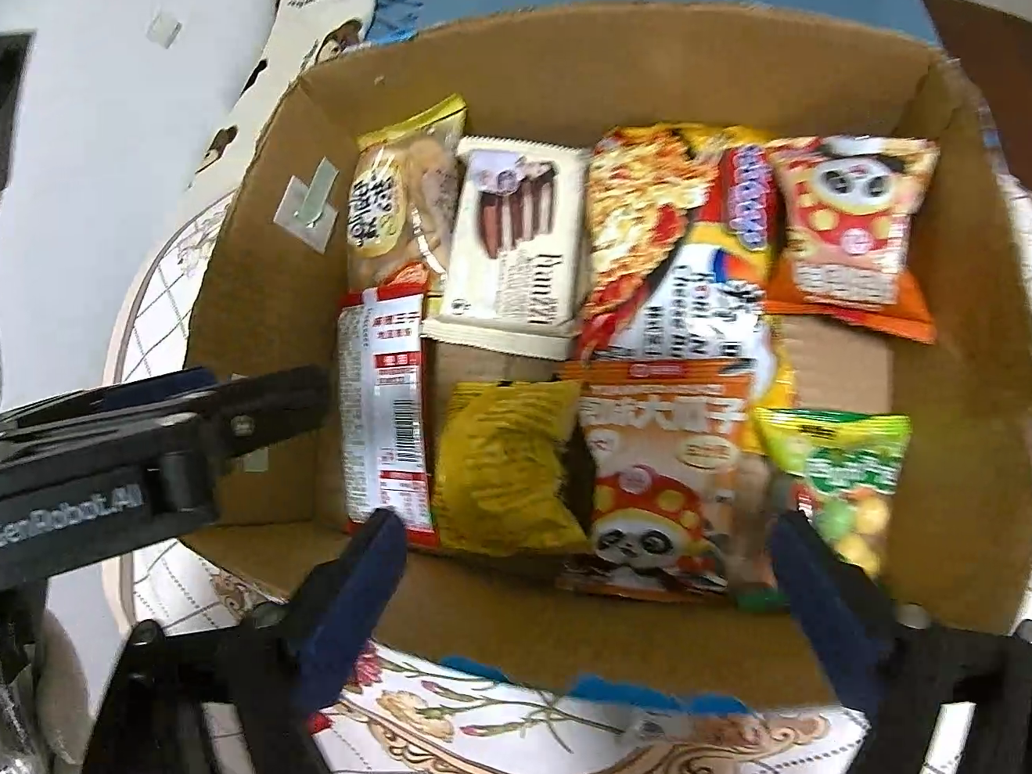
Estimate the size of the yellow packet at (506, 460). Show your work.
True size ≈ 8.2 cm
Edge pixels: (503, 385), (511, 554)
Size in pixels = √((511 - 503)² + (554 - 385)²) = 169 px
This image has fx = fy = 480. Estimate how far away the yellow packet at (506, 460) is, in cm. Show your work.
Distance from the camera = focal length · true size / size in pixels = 480 · 8.2 / 169 = 23.3 cm
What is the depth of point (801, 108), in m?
0.215
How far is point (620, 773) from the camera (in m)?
0.213
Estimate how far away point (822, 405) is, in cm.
23.4
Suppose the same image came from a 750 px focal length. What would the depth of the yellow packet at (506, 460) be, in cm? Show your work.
Distance from the camera = focal length · true size / size in pixels = 750 · 8.2 / 169 = 36.4 cm
